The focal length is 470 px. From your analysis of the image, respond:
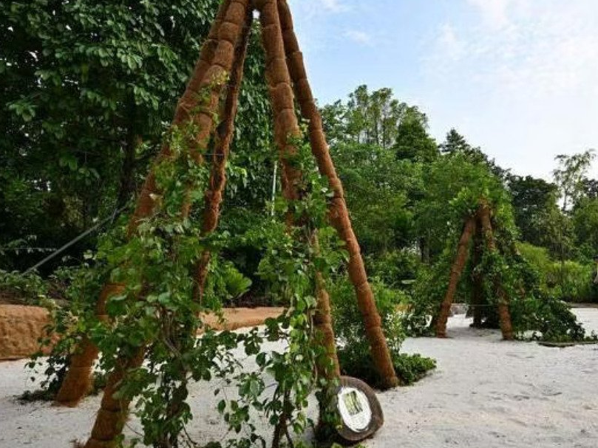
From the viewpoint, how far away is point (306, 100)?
3.92 m

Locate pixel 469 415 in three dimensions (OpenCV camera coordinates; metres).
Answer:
(1.19, 1.34, 3.21)

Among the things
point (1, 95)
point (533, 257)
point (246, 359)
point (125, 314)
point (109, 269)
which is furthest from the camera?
point (533, 257)

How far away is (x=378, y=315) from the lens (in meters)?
4.00

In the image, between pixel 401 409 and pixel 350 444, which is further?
pixel 401 409

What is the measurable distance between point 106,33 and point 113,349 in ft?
19.2

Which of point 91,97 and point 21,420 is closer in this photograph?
point 21,420

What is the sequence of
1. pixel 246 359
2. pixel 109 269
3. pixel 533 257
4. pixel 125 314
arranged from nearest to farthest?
pixel 125 314 < pixel 109 269 < pixel 246 359 < pixel 533 257

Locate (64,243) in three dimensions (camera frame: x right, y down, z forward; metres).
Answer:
(-4.69, 0.37, 10.25)

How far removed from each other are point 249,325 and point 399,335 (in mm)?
3754

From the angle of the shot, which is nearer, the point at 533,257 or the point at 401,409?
the point at 401,409

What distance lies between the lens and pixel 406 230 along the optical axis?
26073mm

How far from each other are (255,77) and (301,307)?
7085mm

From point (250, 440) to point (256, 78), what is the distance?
23.8 ft

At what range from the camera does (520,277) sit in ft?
22.6

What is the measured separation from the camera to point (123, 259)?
2240mm

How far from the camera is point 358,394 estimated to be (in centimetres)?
293

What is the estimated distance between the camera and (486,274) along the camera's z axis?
727cm

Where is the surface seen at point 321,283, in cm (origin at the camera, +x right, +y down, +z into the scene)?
(13, 34, 269)

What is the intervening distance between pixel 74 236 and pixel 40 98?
4.40 meters

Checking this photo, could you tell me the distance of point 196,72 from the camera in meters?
3.40

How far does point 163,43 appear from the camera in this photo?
24.2 ft

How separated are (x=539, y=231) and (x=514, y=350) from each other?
28.0 meters
